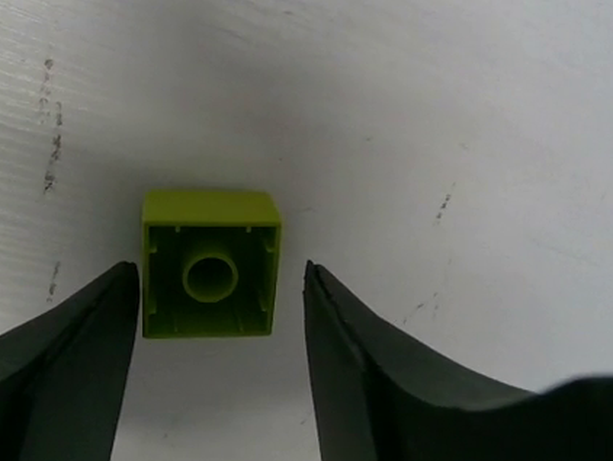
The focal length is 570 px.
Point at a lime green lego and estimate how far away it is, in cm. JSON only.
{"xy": [209, 240], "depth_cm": 13.6}
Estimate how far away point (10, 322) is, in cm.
15.6
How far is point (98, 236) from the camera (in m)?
0.149
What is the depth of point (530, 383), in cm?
19.2
